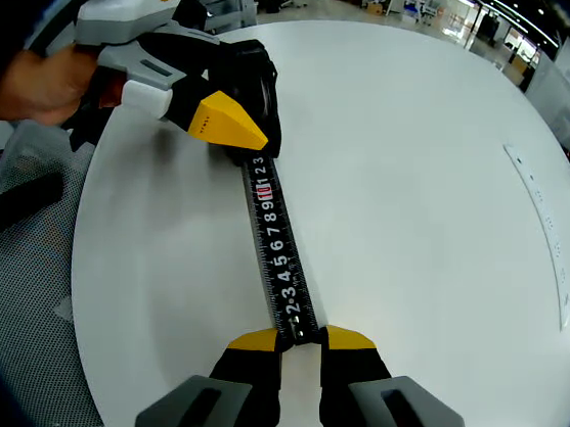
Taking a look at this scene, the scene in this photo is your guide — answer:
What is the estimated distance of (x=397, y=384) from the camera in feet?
0.151

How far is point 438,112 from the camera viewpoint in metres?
0.195

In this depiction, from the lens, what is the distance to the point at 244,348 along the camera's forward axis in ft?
0.252

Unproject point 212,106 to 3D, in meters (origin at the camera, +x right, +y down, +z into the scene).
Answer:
(-0.045, -0.064, 0.114)

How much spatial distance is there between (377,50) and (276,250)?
35.4 centimetres

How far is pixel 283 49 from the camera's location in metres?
0.259

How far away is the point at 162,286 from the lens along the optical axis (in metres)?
0.141

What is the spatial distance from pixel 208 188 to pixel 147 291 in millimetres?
99

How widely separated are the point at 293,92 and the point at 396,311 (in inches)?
9.01

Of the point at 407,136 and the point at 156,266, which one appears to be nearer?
the point at 156,266

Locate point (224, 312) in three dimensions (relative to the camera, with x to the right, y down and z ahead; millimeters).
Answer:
(-42, 66, 132)

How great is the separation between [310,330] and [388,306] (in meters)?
0.060

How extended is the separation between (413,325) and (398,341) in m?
0.016

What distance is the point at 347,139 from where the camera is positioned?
18.0 centimetres

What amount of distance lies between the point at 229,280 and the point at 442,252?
0.534ft

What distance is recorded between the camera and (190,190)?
6.71 inches

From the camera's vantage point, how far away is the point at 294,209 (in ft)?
0.516

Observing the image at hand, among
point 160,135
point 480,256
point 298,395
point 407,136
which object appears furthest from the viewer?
point 160,135

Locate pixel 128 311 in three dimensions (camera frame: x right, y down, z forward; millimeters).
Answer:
(-134, 80, 133)

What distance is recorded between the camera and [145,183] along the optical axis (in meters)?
0.179

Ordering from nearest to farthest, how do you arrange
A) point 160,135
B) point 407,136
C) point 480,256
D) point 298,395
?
1. point 298,395
2. point 480,256
3. point 407,136
4. point 160,135

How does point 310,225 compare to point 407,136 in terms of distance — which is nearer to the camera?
point 310,225
